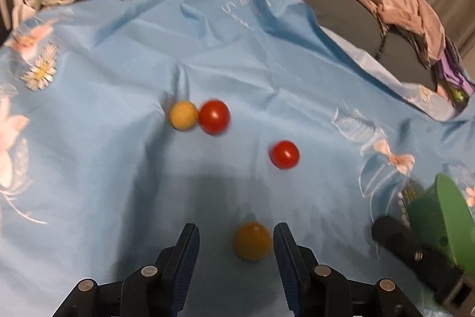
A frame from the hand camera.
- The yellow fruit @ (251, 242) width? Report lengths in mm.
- 26 millimetres.
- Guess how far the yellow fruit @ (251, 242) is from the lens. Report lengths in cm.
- 14.3 centimetres.
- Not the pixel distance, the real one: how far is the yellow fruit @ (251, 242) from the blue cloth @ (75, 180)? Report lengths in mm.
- 136 millimetres.
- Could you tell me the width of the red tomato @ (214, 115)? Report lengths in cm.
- 2.8 centimetres.
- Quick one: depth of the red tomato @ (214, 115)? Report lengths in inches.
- 7.4 inches.
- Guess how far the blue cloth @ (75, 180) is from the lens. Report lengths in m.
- 0.132 metres.
